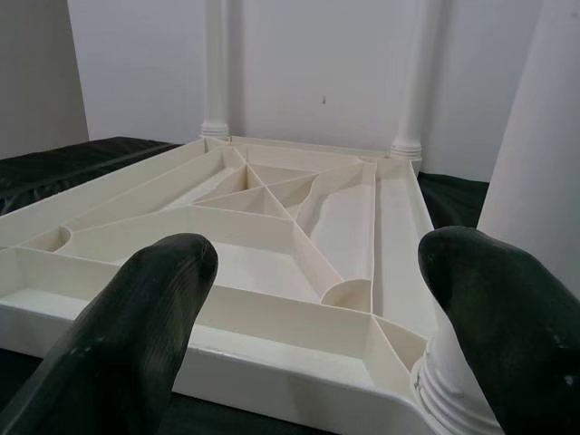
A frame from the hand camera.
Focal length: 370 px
Hey, which is nearer the camera, pixel <238, 147> or pixel <518, 304>?
Answer:
Pixel <518, 304> is closer to the camera.
Pixel <179, 284> is how far from the camera?
Answer:
It's 7.7cm away.
i need the depth for pixel <24, 259>
Answer:
About 23.8cm from the camera.
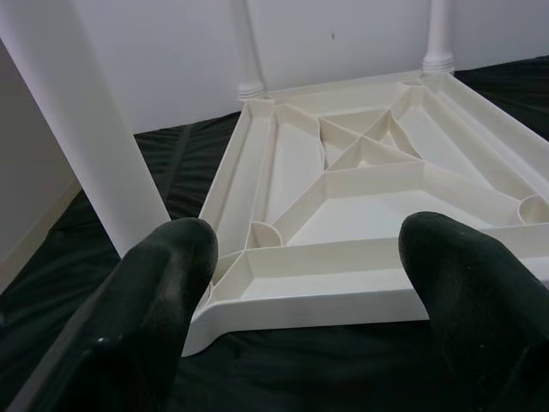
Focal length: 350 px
Hey, which is nearer the camera, pixel <461, 293> or pixel <179, 164>?
Answer:
Pixel <461, 293> is closer to the camera.
Pixel <488, 291> is how far from the camera?
Answer:
It's 6.6cm away.
i need the depth for pixel <475, 266>
Answer:
About 7.0cm from the camera.
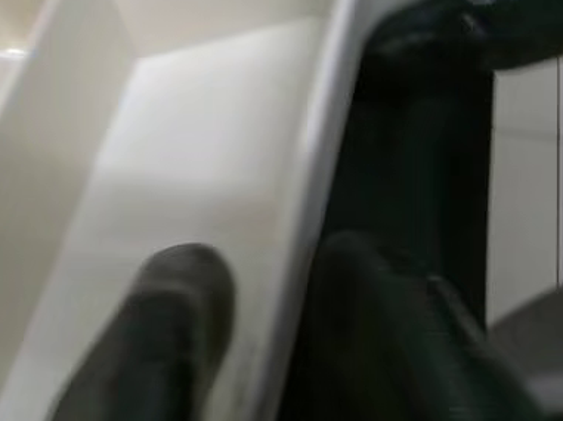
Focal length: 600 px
Hey, which is nearer the camera, pixel <215, 260> or pixel <80, 232>?
Answer:
Pixel <215, 260> is closer to the camera.
Pixel <147, 316> is how far from the camera?
Answer:
It's 7.0cm away.
i need the depth for pixel <215, 164>
Answer:
About 13.8cm from the camera.
